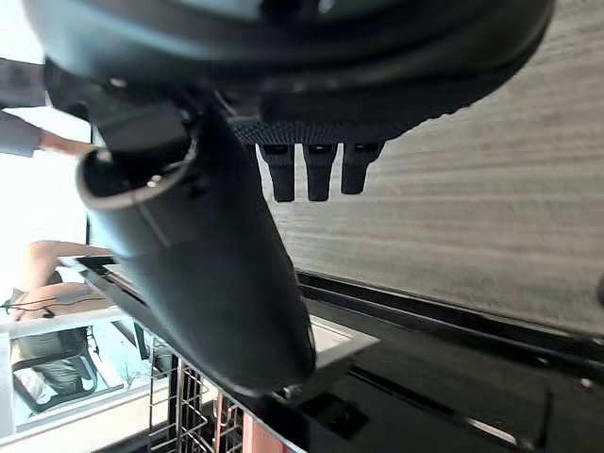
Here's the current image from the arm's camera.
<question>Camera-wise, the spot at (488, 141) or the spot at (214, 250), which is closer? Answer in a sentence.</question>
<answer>The spot at (214, 250) is in front.</answer>
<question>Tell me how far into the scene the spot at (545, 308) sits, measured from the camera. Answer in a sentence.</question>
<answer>I'd estimate 51.9 cm.</answer>
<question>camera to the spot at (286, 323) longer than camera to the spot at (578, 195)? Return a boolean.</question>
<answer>false</answer>
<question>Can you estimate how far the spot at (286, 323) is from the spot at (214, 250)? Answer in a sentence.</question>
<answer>The distance is about 2.8 cm.</answer>
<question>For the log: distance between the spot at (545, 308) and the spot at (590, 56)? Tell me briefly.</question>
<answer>~46.9 cm</answer>
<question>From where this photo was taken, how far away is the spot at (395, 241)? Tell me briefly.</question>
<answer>About 74.8 cm from the camera.</answer>
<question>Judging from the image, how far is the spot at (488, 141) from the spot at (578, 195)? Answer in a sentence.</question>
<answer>My estimate is 19.5 cm.</answer>
